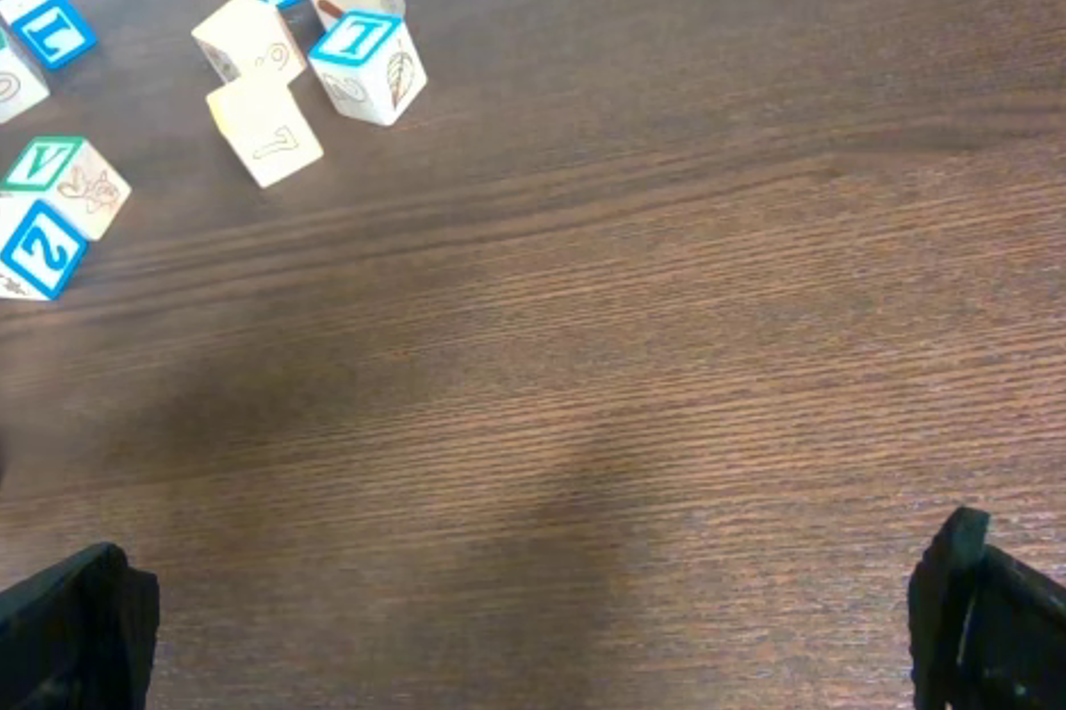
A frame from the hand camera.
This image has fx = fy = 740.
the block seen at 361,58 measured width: 39 mm
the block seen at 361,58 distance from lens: 283 mm
